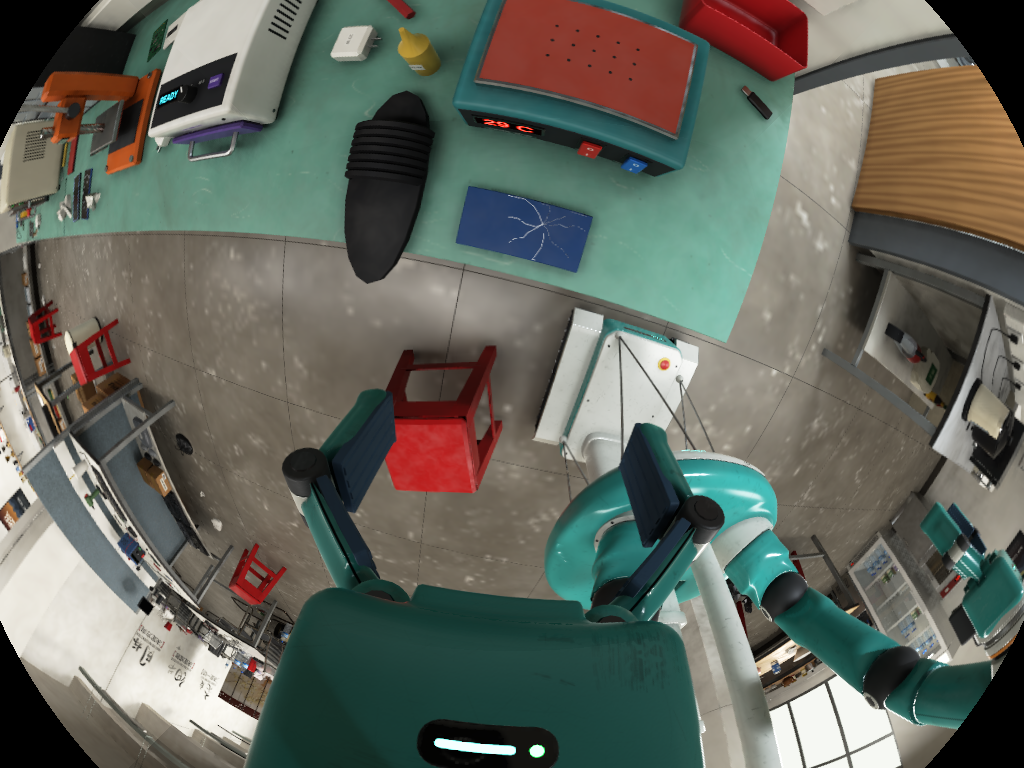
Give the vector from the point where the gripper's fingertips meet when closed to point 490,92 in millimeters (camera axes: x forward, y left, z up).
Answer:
(103, 20, 295)

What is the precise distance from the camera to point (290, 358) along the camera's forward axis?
53.51 inches

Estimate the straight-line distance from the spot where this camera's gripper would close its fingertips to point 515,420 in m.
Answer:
1.31

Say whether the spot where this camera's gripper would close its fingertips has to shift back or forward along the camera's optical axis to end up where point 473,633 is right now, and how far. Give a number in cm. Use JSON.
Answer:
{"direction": "back", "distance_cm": 9.1}

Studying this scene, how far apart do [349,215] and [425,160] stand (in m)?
0.12

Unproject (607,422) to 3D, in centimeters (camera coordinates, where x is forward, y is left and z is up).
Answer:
(116.7, -33.8, -13.6)

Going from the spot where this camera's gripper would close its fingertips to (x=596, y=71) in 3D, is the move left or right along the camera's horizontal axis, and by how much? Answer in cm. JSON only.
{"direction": "right", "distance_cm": 7.8}

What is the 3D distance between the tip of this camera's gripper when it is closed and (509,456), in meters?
1.43

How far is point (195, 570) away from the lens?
3.09 metres

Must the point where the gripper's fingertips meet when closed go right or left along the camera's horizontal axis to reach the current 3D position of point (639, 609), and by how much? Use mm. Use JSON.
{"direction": "right", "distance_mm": 31}

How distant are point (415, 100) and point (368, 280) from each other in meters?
0.24

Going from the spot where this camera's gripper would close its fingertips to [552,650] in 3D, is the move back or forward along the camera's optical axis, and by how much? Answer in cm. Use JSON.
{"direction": "back", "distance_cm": 9.3}

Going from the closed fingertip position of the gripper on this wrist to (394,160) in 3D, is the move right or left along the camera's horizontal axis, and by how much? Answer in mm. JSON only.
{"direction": "left", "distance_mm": 126}

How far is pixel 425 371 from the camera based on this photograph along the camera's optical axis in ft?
4.45

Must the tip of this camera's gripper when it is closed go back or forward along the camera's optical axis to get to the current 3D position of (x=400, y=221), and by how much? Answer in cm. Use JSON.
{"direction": "forward", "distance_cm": 22.4}

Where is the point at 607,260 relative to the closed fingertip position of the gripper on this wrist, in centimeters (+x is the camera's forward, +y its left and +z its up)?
(25.2, -11.7, 17.0)

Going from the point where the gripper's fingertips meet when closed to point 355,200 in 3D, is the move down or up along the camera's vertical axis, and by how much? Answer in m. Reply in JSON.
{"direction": "up", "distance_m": 0.246}

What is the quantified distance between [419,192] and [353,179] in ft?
0.30

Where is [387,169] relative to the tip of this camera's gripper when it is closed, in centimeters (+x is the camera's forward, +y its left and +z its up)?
(16.3, 13.4, 25.0)

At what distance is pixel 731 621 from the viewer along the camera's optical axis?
369mm
